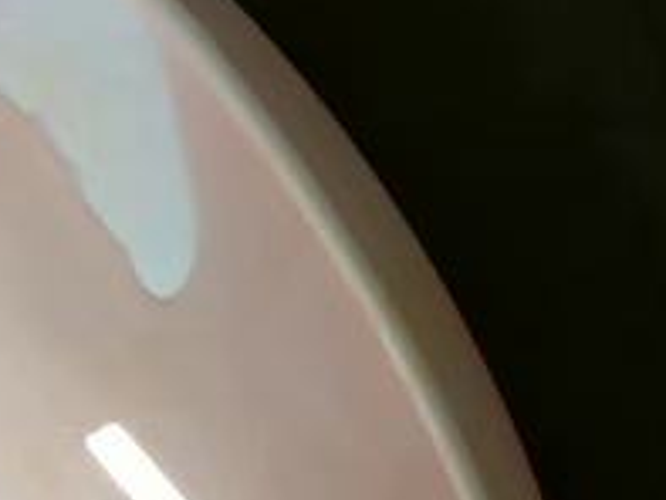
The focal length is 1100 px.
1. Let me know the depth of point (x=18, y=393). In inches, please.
4.7 inches
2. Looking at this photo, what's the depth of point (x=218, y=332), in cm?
10.0 centimeters
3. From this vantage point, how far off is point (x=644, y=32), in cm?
7.6 centimeters
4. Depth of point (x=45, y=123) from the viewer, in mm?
107 millimeters
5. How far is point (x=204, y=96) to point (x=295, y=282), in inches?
0.6 inches
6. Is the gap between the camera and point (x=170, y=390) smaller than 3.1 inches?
No
